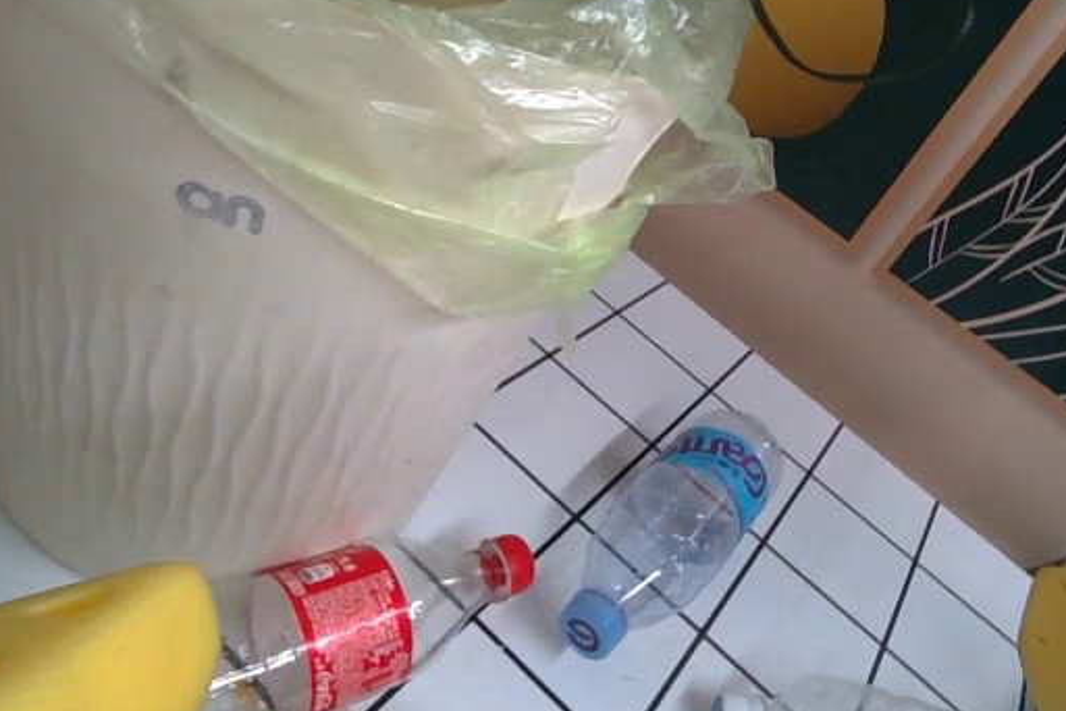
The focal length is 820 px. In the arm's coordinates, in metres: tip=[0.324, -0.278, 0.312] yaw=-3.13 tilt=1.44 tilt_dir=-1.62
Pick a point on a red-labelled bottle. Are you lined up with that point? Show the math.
Red-labelled bottle: at (339, 626)
Spot straight below the gripper: below the image
Gap right in the image ≈ -0.010 m
Gap up in the image ≈ 0.137 m
Image right, in the arm's axes = (cos(yaw), sin(yaw)) = (cos(-3.13), sin(-3.13)) = (-1.000, -0.012)
Image up, in the arm's axes = (-sin(yaw), cos(yaw)) = (0.012, -1.000)
Move = gap right * image right + gap up * image up = -0.010 * (-1.000, -0.012) + 0.137 * (0.012, -1.000) = (0.012, -0.137) m
New position = tip + move = (0.324, -0.278) + (0.012, -0.137) = (0.336, -0.415) m
Distance to move = sqrt(0.012^2 + (-0.137)^2) = 0.138 m
Lined up (within 0.02 m)? 0.138 >= 0.02, so no
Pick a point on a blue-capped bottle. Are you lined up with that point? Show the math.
Blue-capped bottle: at (684, 520)
Spot straight below the gripper: below the image
Gap right in the image ≈ 0.150 m
Gap up in the image ≈ 0.245 m
Image right, in the arm's axes = (cos(yaw), sin(yaw)) = (cos(-3.13), sin(-3.13)) = (-1.000, -0.012)
Image up, in the arm's axes = (-sin(yaw), cos(yaw)) = (0.012, -1.000)
Move = gap right * image right + gap up * image up = 0.150 * (-1.000, -0.012) + 0.245 * (0.012, -1.000) = (-0.147, -0.247) m
New position = tip + move = (0.324, -0.278) + (-0.147, -0.247) = (0.177, -0.525) m
Distance to move = sqrt((-0.147)^2 + (-0.247)^2) = 0.287 m
Lined up (within 0.02 m)? 0.287 >= 0.02, so no
